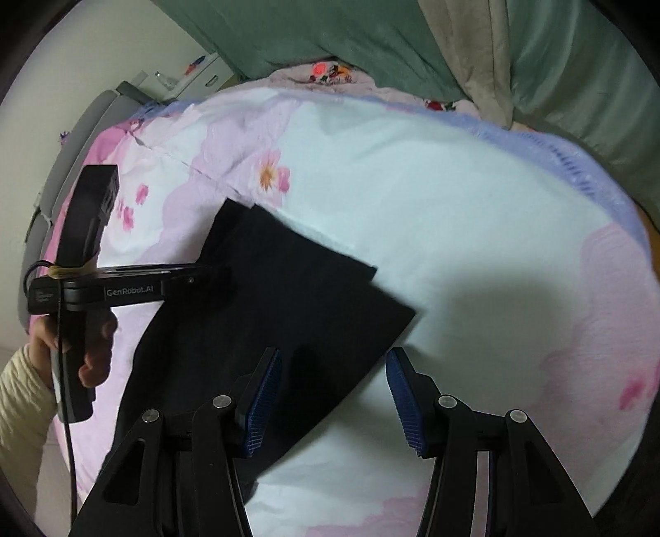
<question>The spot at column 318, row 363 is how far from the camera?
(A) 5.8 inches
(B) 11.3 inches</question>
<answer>A</answer>
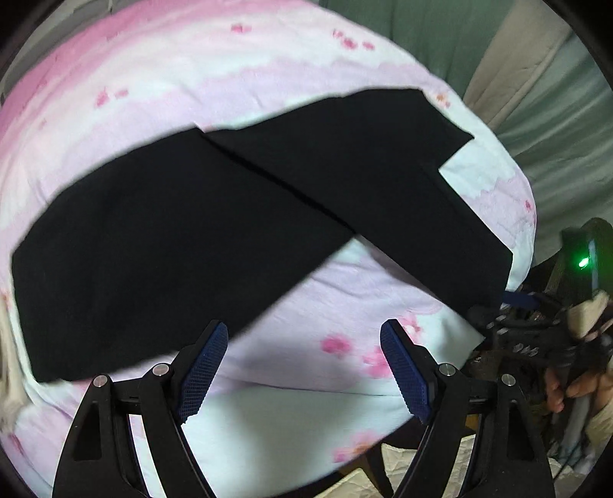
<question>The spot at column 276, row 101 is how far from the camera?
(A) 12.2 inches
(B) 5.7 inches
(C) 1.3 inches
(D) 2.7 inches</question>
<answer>A</answer>
